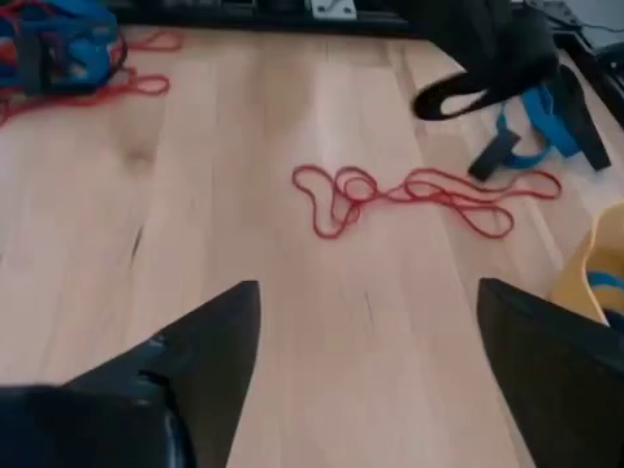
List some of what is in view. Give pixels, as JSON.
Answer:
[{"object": "loose red rubber band", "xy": [415, 193]}]

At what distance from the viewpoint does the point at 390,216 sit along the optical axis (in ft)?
1.135

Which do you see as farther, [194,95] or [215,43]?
[215,43]

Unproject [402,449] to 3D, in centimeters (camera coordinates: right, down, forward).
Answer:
(5.4, 12.7, 24.6)

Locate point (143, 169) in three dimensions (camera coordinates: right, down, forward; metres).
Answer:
(-0.138, -0.053, 0.350)

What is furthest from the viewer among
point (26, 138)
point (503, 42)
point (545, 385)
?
point (26, 138)

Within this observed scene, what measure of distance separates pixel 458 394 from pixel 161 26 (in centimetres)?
46.8

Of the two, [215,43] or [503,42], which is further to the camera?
[215,43]

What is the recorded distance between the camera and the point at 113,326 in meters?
0.274

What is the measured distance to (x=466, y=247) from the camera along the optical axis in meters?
0.334

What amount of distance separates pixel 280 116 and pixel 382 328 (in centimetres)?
22.5

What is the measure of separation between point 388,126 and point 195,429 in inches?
14.85

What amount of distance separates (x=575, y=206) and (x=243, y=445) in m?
0.338

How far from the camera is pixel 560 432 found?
73 mm

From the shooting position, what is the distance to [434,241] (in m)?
0.335

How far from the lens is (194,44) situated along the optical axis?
1.501ft

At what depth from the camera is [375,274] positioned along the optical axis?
1.026ft

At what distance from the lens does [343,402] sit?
0.259m
